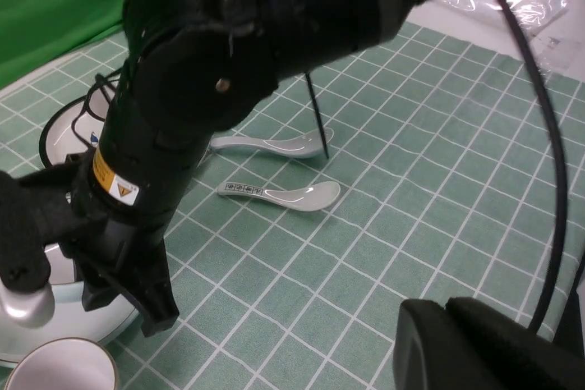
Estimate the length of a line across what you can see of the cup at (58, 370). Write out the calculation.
Actual size ≈ 6.7 cm
Opposite edges: (13, 370), (116, 370)
Apparent size = 116 - 13 = 103 px
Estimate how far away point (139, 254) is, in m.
0.32
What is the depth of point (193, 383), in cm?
41.3
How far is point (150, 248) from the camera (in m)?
0.32
